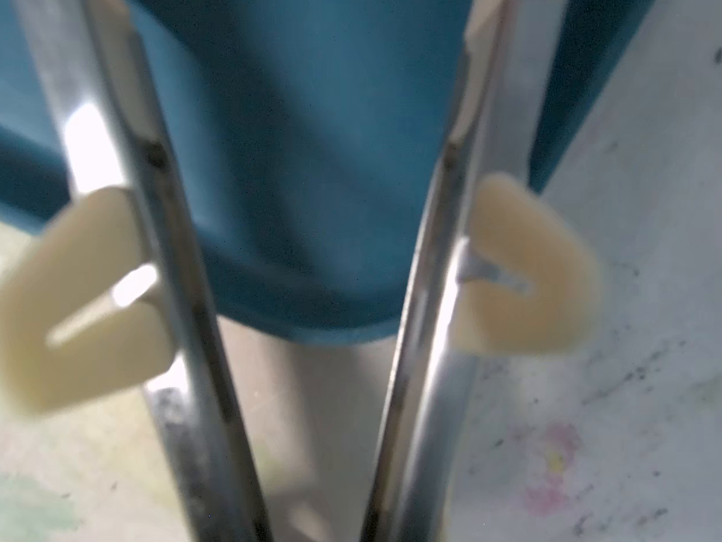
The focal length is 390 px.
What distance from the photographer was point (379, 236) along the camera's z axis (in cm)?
8.1

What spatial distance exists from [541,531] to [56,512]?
12.8 cm

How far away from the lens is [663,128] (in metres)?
0.096

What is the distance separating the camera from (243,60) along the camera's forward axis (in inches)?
2.73

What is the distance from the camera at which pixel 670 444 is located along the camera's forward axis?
0.385ft

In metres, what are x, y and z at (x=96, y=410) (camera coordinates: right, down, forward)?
(-0.058, 0.028, 0.077)

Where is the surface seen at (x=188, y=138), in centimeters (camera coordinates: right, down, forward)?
(-3.1, -2.2, 7.0)

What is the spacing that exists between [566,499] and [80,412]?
127 millimetres

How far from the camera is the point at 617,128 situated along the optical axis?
0.305 feet

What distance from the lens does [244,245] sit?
0.075 m

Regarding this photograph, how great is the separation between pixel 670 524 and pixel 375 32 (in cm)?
15.2

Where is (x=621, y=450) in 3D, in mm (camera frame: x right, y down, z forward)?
(70, 46, 114)

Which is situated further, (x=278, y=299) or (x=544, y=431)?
(x=544, y=431)

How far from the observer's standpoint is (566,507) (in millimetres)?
114

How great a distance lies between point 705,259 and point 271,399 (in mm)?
108

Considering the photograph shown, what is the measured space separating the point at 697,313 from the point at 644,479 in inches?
1.83

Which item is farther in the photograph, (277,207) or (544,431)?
(544,431)

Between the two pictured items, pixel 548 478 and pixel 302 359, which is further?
pixel 548 478

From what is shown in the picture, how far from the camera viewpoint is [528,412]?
0.339ft

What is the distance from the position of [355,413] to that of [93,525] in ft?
0.222

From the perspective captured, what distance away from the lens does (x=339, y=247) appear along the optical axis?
0.262 ft
